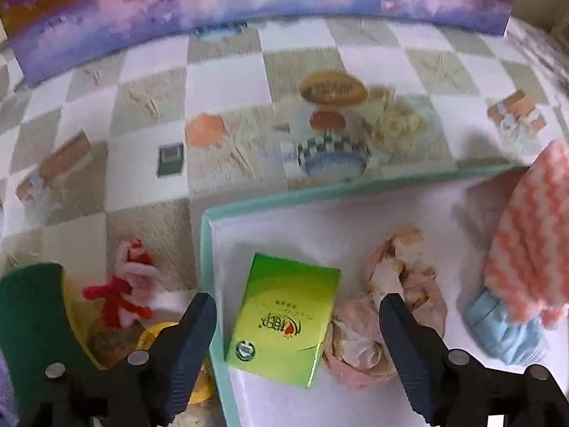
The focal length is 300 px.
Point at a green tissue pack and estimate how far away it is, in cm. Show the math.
Pixel: (285, 320)
Opposite edges: (239, 307), (326, 331)
Size in the image = √((326 − 239)² + (331 − 307)²) = 90 px
Real size ≈ 4.6 cm
Depth = focal length × real size ÷ size in the image = 300 × 4.6 ÷ 90 = 15.3 cm
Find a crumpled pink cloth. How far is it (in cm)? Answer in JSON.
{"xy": [421, 296], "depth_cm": 15.0}
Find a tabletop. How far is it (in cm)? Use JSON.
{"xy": [141, 115], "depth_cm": 20.6}
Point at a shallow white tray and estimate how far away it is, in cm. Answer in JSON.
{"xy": [209, 276], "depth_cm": 15.2}
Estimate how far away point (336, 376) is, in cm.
15.0
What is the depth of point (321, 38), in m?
0.24
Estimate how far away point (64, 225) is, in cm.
17.8
